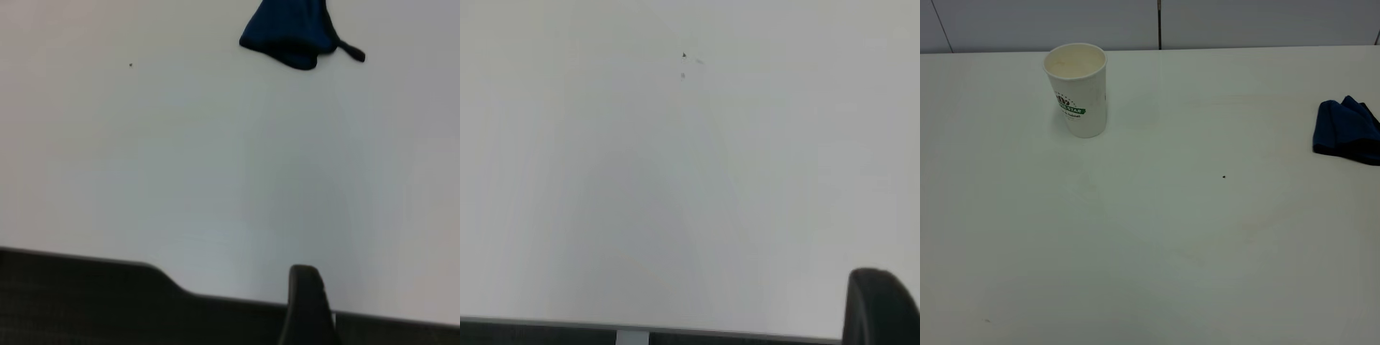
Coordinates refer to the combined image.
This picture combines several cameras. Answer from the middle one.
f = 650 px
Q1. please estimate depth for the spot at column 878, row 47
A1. 565 mm

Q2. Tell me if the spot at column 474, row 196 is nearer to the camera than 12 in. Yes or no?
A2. no

